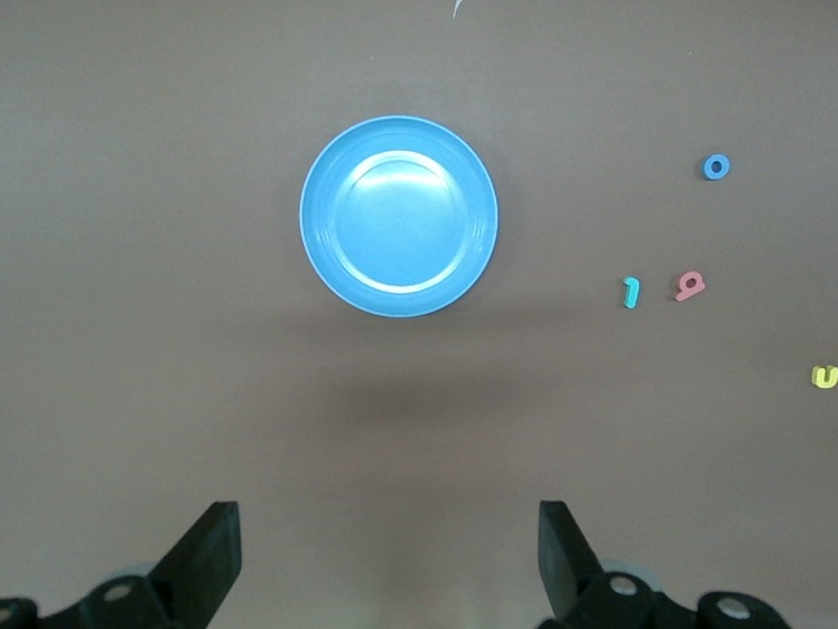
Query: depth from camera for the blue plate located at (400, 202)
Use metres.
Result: 0.519 metres
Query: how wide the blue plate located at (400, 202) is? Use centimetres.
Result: 19.6 centimetres
